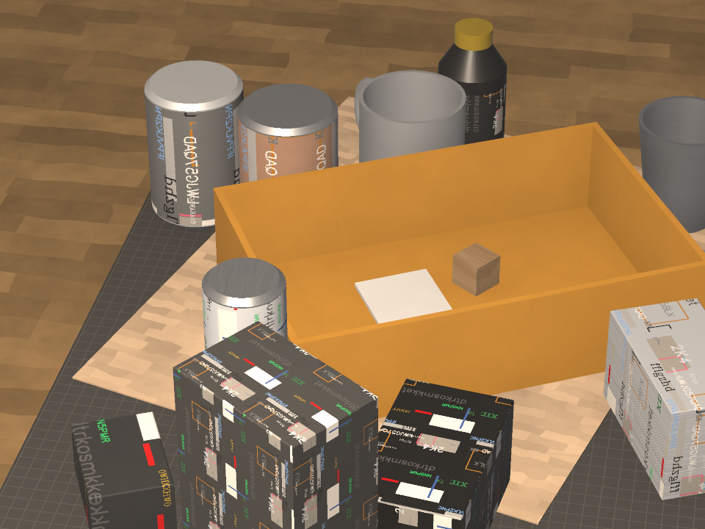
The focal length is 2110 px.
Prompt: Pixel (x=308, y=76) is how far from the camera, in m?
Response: approx. 3.10 m

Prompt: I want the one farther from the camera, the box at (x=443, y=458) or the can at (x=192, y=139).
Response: the can

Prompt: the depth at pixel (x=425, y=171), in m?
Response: approx. 1.57 m

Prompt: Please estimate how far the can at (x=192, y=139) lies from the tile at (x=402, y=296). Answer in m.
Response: approx. 0.20 m

